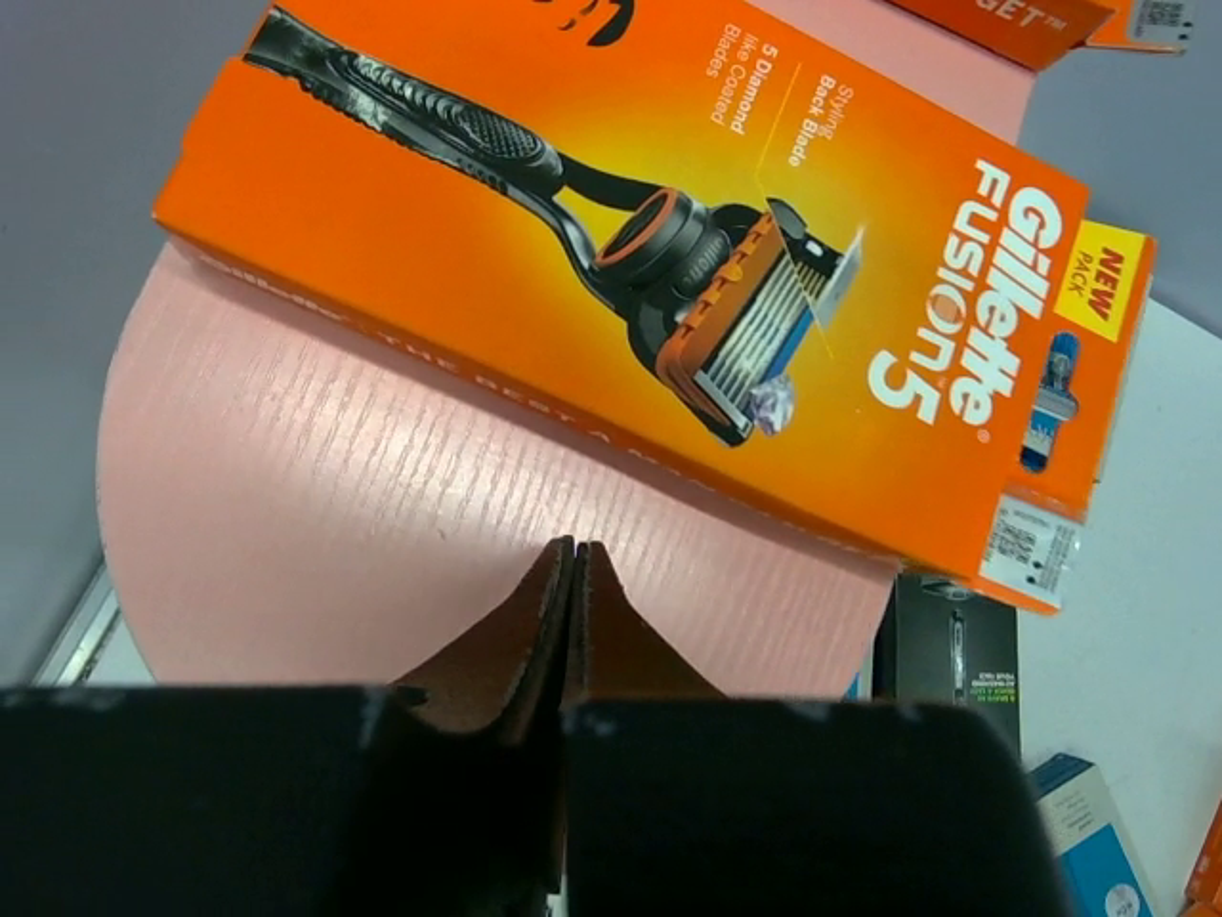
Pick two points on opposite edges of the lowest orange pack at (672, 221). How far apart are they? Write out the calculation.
Actual size ≈ 19.7 cm
Edges: (254, 33), (1110, 419)
Apparent size = √((1110 − 254)² + (419 − 33)²) = 939 px
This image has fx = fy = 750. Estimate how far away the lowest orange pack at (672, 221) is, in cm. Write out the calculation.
Depth = focal length × actual size / apparent size = 750 × 19.7 / 939 = 15.7 cm
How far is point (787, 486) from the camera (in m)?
0.15
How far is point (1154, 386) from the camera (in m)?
0.65
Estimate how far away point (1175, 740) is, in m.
0.60
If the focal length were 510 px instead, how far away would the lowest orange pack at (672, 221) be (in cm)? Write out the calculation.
Depth = focal length × actual size / apparent size = 510 × 19.7 / 939 = 10.7 cm
